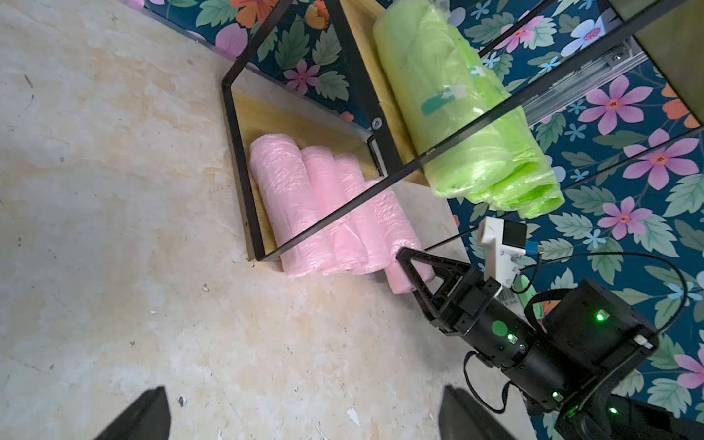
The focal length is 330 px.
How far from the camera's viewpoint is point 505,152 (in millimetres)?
222

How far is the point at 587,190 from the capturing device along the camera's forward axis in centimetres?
71.9

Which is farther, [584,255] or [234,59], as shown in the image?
[584,255]

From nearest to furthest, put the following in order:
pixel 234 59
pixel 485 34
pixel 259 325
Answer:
pixel 259 325, pixel 234 59, pixel 485 34

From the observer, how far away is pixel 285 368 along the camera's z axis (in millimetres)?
296

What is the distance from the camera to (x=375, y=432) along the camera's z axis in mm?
349

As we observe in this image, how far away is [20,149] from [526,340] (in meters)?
0.454

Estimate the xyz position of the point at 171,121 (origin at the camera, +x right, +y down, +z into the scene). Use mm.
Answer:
(-180, -92, 308)

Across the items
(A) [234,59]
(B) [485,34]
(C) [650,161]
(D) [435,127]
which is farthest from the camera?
(C) [650,161]

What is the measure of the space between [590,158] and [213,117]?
28.53 inches

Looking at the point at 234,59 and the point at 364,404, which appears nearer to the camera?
the point at 364,404

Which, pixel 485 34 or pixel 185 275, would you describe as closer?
pixel 185 275

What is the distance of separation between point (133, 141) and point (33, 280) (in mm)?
132

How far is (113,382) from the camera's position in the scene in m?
0.195

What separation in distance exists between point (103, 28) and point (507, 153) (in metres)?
0.368

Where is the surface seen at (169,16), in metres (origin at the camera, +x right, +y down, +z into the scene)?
(-0.224, -0.234, 0.378)

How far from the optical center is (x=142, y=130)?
0.279 meters

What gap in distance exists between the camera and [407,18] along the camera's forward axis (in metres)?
0.243

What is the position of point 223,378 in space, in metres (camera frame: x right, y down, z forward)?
(-0.102, 0.117, 0.251)

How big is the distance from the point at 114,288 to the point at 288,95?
0.347 metres

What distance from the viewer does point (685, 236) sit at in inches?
24.83

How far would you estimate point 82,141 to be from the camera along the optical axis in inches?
9.32

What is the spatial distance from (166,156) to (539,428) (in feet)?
2.587
